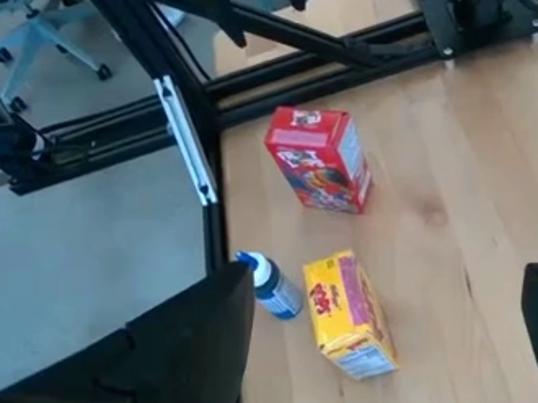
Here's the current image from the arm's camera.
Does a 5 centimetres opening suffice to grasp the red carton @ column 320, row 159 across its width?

No.

